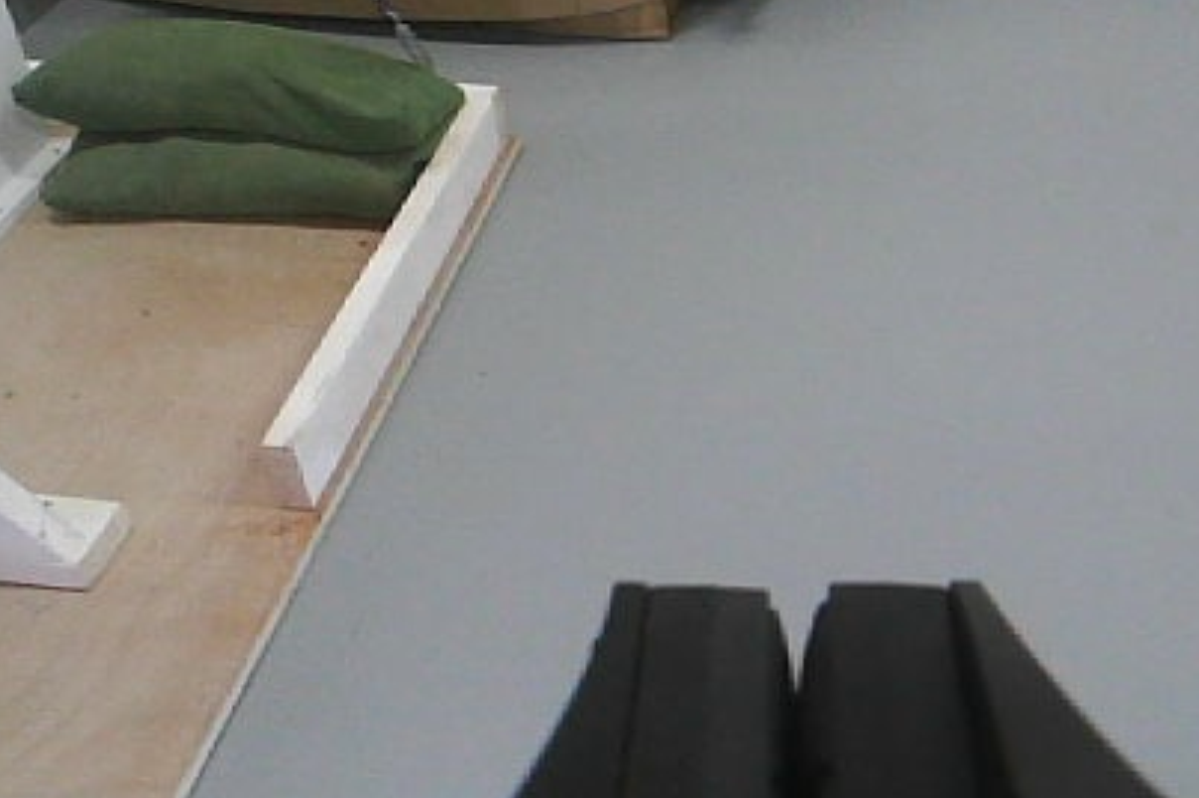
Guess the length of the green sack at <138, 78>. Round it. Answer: 0.5 m
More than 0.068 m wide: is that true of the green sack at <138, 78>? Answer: yep
